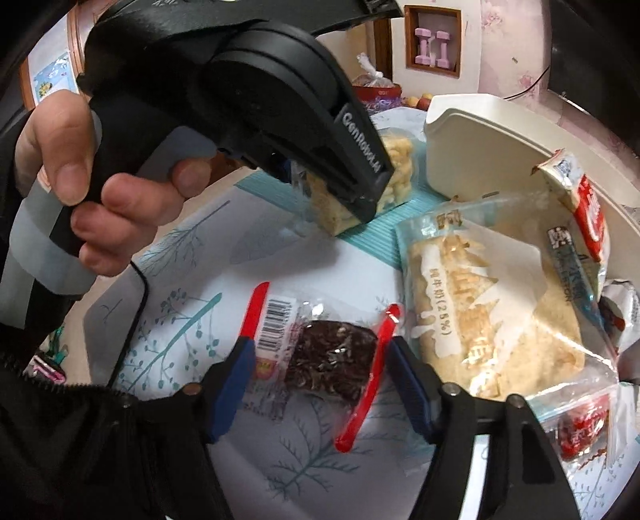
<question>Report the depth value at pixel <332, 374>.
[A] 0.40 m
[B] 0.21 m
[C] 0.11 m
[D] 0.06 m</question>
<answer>[C] 0.11 m</answer>
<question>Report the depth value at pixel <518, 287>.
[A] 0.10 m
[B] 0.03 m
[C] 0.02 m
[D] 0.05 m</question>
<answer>[A] 0.10 m</answer>
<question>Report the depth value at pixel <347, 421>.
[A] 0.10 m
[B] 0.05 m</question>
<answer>[A] 0.10 m</answer>
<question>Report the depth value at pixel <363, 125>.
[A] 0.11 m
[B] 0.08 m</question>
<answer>[B] 0.08 m</answer>
